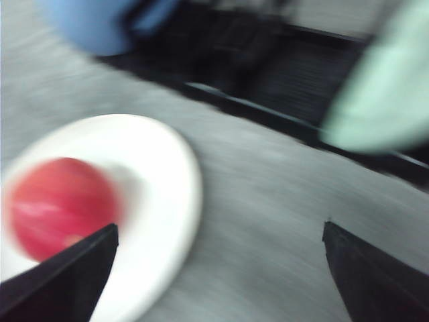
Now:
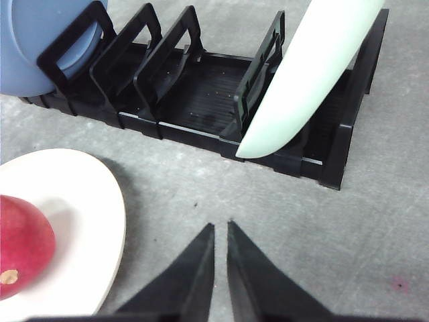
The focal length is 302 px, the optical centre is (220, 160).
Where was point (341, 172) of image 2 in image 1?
out of view
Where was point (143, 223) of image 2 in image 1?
[214, 204]
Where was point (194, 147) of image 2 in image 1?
[272, 129]
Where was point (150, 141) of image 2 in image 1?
[225, 117]
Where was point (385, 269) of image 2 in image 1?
out of view
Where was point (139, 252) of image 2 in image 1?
[209, 233]
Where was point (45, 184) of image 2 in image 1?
[114, 149]
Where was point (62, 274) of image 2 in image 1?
[130, 243]
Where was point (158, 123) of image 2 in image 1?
[237, 99]
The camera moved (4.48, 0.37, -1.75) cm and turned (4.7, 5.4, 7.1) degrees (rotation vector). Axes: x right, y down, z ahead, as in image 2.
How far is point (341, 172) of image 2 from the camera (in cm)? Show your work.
Same point in image 1: out of view, so can't triangulate
Depth by eye ~ 22.5 cm
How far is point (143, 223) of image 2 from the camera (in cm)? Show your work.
Same point in image 1: (214, 204)
Lens distortion: small
With the camera's turn undone = (214, 204) rotated by (-4.7, -5.4, -7.1) degrees = (192, 232)
Shift in x = 192 - 143 = 49 px
Pixels from centre = 192 - 220 = -28 px
Depth = (focal length * move right - pixels from centre * move ahead) / shift = (302 * 4.48 - (-28) * (-1.75)) / 49 = (1352.96 - 49) / 49 = 1303.96 / 49 = 26.6 cm
